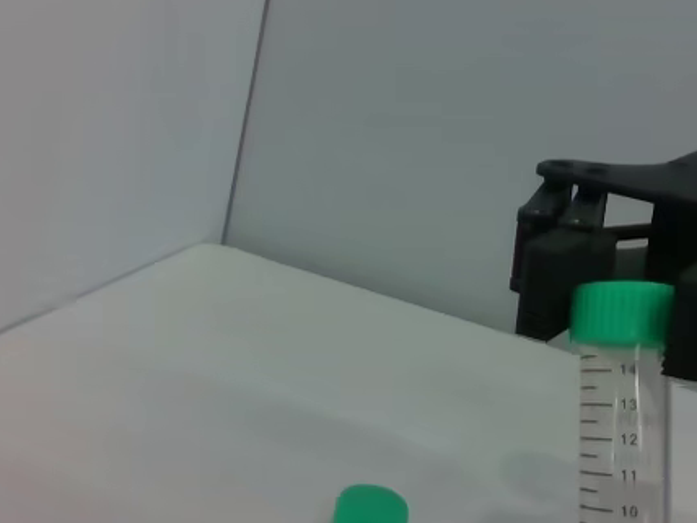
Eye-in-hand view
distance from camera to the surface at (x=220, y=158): 80.4 centimeters
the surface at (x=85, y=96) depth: 59.0 centimeters
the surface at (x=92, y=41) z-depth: 57.8 centimeters
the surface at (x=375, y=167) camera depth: 81.0 centimeters
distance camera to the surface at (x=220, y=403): 56.8 centimeters
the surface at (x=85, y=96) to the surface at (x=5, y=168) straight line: 7.3 centimeters
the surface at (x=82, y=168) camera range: 61.3 centimeters
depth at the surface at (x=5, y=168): 54.2 centimeters
